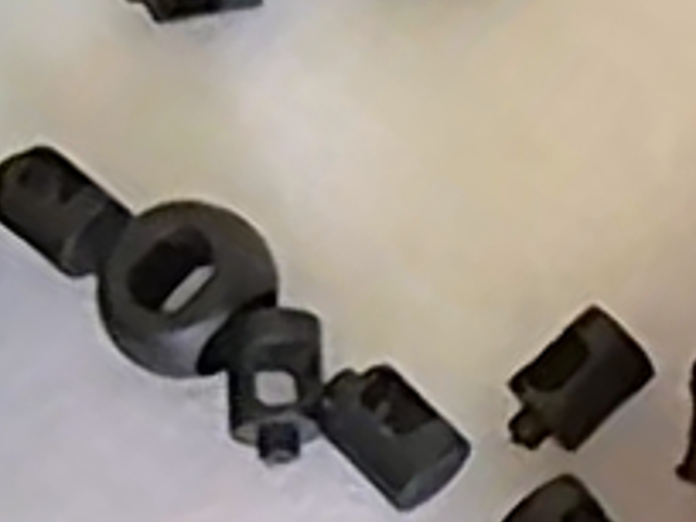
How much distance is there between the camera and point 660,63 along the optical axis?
20.6 centimetres

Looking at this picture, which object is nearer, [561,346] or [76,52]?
[561,346]

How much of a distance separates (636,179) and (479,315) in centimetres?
2.2

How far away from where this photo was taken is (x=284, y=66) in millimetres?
215

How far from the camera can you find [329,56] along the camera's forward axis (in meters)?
0.214

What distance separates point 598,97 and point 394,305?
0.031 m

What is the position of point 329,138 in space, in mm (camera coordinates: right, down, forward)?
(-2, -13, 210)

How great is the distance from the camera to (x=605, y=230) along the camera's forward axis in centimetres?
20.0

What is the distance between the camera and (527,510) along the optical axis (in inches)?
7.41

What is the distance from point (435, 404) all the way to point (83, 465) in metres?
0.037

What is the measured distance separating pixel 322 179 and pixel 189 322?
2.2cm

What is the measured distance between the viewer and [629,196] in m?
0.201

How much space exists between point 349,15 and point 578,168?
32 mm

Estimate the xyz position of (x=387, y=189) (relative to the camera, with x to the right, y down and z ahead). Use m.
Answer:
(0.004, -0.008, 0.207)

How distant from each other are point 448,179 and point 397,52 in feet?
0.054

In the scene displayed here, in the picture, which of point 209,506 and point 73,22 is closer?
point 209,506

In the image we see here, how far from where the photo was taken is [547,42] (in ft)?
0.688

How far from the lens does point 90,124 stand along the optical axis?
0.216 m

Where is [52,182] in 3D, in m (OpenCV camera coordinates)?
(-0.031, -0.008, 0.213)

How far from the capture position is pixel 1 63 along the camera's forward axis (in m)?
0.221
